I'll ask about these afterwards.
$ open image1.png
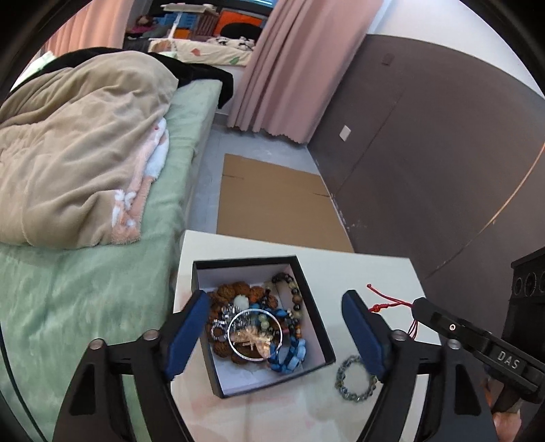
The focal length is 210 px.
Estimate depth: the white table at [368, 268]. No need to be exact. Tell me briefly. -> It's roughly 33 cm from the lens.
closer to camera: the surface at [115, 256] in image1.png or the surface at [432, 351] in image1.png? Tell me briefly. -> Looks like the surface at [432, 351] in image1.png.
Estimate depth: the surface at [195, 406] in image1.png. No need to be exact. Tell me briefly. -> It's roughly 13 cm from the lens.
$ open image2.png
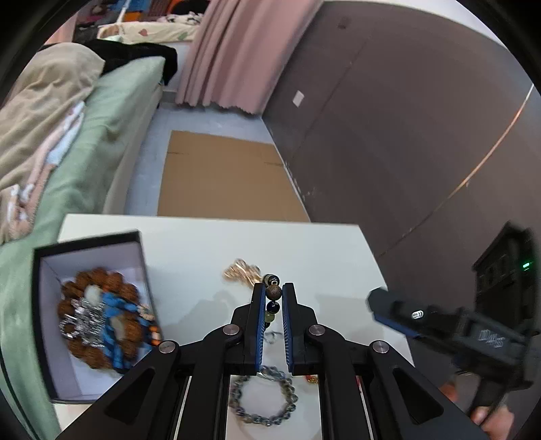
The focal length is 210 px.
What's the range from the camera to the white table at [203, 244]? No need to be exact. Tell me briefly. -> The depth is 22 cm.
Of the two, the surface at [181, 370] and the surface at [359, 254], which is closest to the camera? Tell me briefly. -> It's the surface at [181, 370].
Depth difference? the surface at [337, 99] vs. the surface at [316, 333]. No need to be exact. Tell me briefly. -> Close to 72 cm.
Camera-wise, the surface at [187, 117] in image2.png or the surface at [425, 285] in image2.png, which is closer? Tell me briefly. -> The surface at [425, 285] in image2.png is nearer the lens.
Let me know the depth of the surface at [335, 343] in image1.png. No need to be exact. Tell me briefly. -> That's 23 cm.
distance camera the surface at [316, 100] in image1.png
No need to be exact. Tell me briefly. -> It's 126 cm away.
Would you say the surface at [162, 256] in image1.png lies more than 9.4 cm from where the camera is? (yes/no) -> Yes
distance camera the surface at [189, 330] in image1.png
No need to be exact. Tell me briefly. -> It's about 8 cm away.
